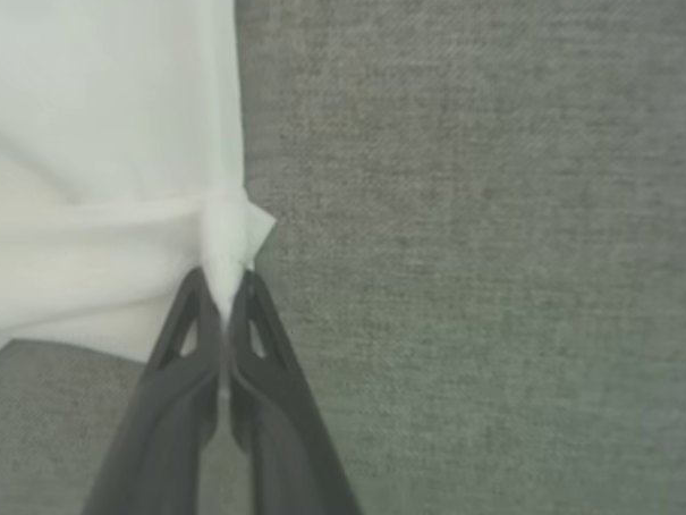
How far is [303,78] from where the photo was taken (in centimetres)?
9.3

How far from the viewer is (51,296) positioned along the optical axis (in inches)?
3.81

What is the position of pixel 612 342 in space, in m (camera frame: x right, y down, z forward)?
(0.043, 0.014, 0.106)

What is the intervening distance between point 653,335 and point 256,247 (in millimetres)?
66

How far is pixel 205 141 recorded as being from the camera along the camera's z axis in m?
0.095

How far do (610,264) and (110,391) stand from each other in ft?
0.305

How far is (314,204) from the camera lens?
0.098 m

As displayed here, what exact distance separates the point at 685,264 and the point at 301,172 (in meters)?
0.062

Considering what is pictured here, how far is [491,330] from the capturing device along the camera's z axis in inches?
4.11

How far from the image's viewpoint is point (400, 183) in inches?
3.85

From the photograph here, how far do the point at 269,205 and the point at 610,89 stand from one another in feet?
0.183

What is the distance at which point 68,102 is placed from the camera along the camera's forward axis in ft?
0.299

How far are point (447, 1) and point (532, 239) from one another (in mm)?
41

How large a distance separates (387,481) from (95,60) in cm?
9.4

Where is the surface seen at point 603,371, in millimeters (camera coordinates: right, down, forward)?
(42, 19, 107)

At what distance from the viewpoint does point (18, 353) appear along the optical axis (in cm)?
10.5

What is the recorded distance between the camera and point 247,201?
3.87 inches

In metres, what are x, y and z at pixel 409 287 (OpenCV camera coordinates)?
(0.011, 0.005, 0.102)
